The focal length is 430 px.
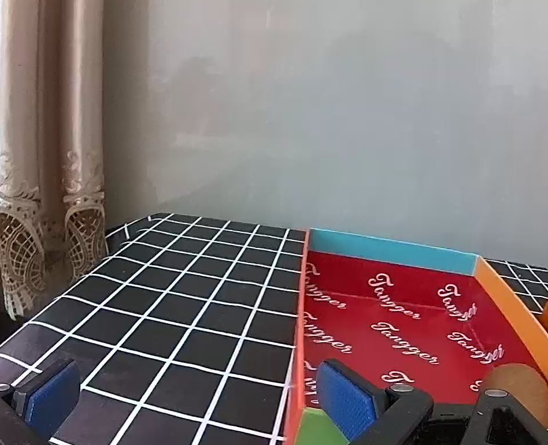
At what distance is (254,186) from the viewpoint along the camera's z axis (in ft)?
1.996

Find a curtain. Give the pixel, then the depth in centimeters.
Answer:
(33,93), 47.4 centimeters

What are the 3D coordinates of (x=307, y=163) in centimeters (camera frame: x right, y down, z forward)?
(4.8, -8.1, 59.1)

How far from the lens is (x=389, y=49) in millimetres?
539

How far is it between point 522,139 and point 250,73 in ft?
1.314

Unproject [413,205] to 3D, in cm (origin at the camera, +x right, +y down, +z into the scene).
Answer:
(19.7, -2.6, 58.6)

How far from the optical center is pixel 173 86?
58.6 cm

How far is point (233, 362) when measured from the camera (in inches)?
10.85

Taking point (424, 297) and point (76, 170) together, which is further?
point (76, 170)

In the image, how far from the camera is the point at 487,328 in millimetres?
325

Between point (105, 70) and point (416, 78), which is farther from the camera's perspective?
point (105, 70)

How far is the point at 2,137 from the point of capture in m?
0.454

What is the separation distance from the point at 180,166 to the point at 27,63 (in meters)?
0.263

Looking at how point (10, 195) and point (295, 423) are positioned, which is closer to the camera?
point (295, 423)

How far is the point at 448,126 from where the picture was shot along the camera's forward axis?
1.818 feet

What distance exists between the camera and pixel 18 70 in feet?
1.465

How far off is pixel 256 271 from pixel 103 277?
0.150 metres

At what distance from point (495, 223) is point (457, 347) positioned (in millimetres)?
322
